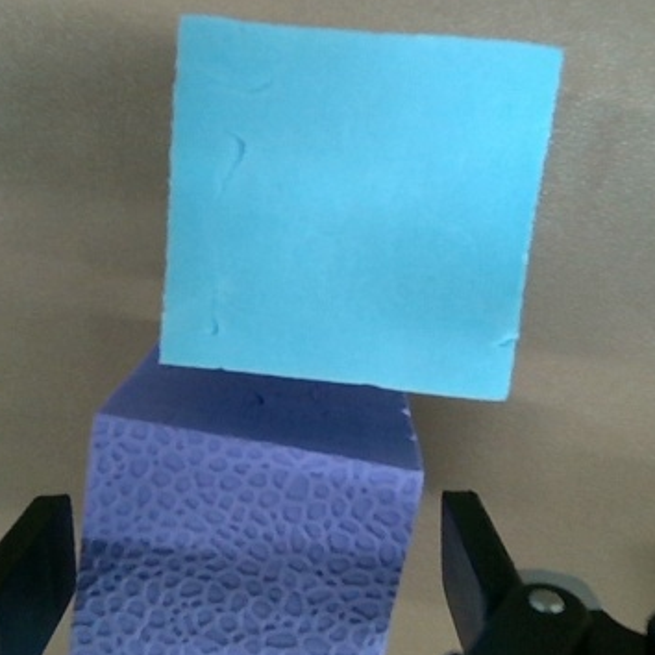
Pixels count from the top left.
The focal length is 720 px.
**Question:** With the gripper opened to 10 centimeters, will the light blue block at (359,171) fit between the fingers? Return JSON.
**Answer:** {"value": true}

**Question:** Depth to the purple block at (252,500), please. Give it in cm. A rough figure will do. Return JSON.
**Answer:** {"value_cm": 13}

**Question:** Checking: how far is the light blue block at (359,171) from my camera right now, in cm? A rough figure will do. Return JSON.
**Answer:** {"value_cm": 12}

